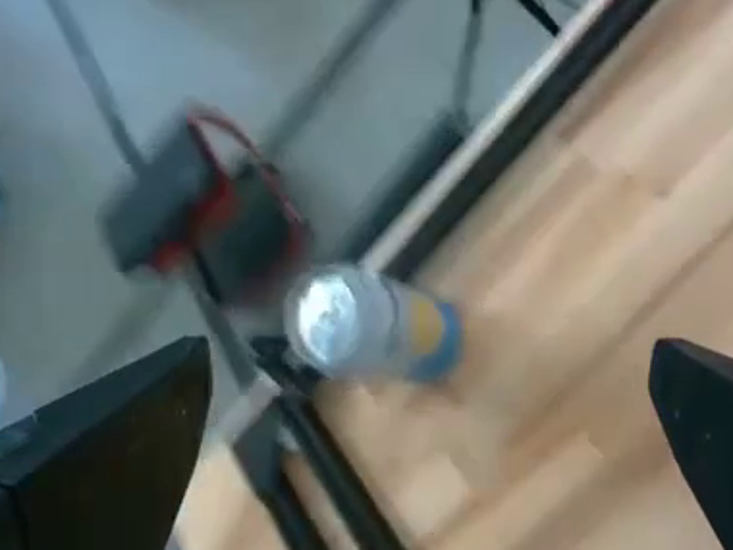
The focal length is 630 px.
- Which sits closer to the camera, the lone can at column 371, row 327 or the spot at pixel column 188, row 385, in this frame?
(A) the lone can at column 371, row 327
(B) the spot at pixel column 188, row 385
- (B)
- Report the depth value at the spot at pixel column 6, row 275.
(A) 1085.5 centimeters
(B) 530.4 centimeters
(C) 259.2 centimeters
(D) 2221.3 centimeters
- (C)
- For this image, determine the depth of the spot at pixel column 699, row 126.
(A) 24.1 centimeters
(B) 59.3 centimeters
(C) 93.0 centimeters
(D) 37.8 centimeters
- (D)
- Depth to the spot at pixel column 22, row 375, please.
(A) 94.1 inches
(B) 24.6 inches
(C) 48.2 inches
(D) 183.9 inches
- (A)
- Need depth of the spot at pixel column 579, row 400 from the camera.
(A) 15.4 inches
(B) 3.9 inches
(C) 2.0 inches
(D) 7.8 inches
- (A)
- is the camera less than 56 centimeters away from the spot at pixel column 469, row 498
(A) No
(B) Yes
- (B)
